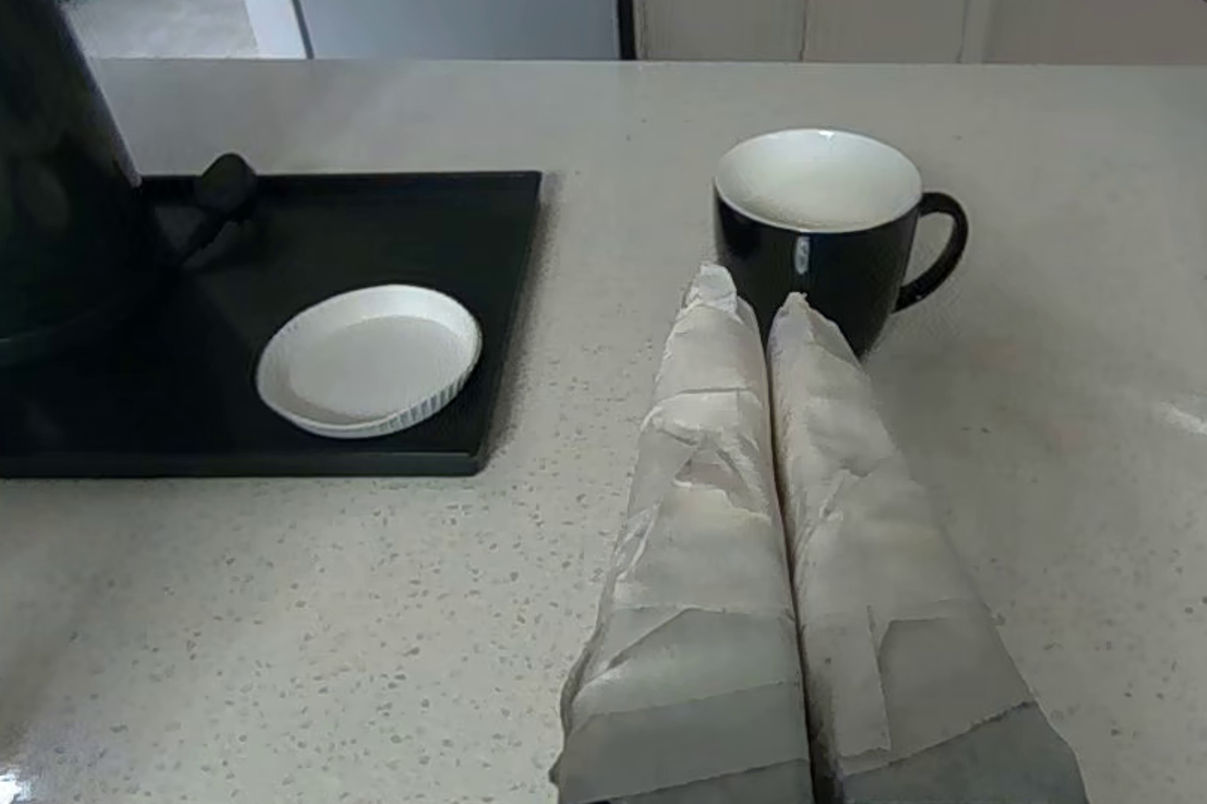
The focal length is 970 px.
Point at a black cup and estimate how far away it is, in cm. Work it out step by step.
Location: (825, 201)
Endpoints: (749, 139), (897, 309)
Size in the image = √((897 − 749)² + (309 − 139)²) = 225 px
Actual size ≈ 10.5 cm
Distance = focal length × actual size ÷ size in the image = 970 × 10.5 ÷ 225 = 45.3 cm
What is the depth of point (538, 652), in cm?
35.8
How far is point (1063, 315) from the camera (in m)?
0.50
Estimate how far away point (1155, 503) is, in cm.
41.1
